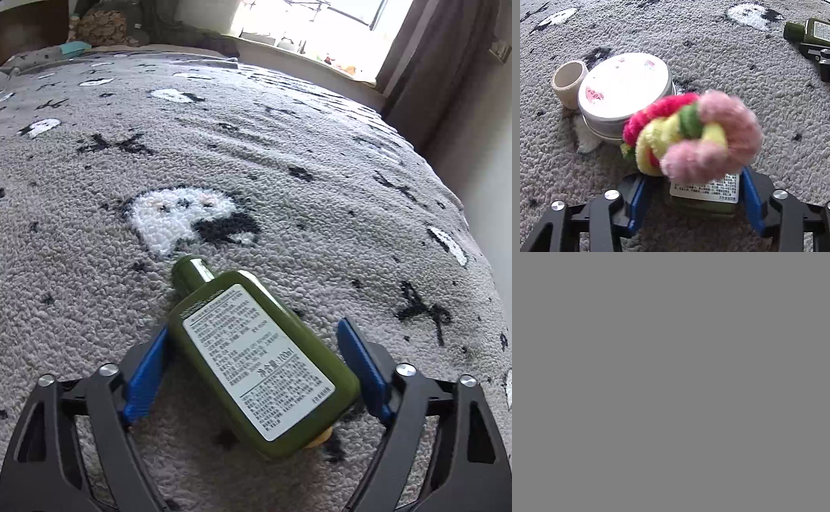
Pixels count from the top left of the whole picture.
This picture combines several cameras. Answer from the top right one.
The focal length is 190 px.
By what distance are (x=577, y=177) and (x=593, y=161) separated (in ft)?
0.05

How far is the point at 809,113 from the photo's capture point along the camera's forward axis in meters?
0.13

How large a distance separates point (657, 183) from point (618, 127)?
0.04 metres

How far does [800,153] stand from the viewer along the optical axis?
11.6 cm

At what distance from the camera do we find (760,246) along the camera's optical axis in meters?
0.09

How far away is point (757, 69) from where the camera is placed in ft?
0.53

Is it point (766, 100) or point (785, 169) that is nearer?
point (785, 169)

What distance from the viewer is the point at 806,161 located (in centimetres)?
11.3

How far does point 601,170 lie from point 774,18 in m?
0.28

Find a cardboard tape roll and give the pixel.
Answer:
(569, 83)

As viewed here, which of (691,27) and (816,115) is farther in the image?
(691,27)

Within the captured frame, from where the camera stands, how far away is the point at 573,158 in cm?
12.0

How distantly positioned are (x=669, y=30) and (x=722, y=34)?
0.06 m

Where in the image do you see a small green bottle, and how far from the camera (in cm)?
(706, 194), 9.1 cm

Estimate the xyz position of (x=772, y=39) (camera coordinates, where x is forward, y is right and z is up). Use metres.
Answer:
(0.185, 0.112, 0.100)

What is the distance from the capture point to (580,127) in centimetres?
13.3

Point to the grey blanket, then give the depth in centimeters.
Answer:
[697, 35], 18.4 centimeters

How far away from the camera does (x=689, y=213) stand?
10.1 cm

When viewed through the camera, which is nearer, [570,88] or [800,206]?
[800,206]

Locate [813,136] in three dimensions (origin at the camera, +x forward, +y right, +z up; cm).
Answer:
(12.3, 10.9, -1.0)

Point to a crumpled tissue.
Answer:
(588, 140)

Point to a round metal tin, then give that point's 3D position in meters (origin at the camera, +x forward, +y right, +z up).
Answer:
(625, 94), at (0.114, -0.031, 0.019)
